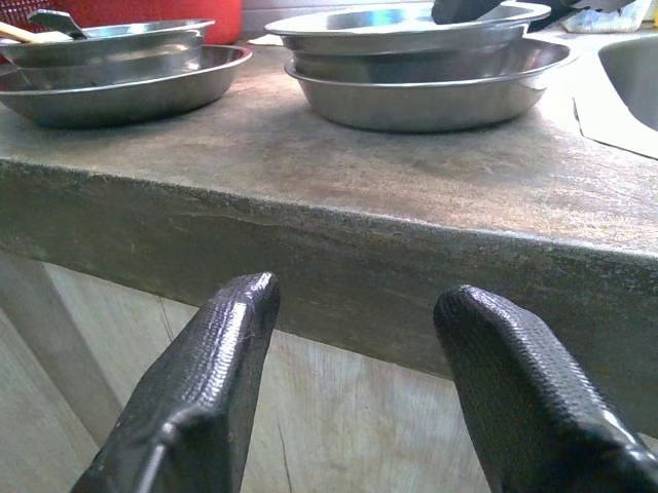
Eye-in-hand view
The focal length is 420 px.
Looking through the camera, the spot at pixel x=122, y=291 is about thirty centimetres away.
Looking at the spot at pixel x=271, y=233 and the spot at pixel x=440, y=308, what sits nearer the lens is the spot at pixel x=440, y=308.
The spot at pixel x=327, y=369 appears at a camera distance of twenty-four centimetres.
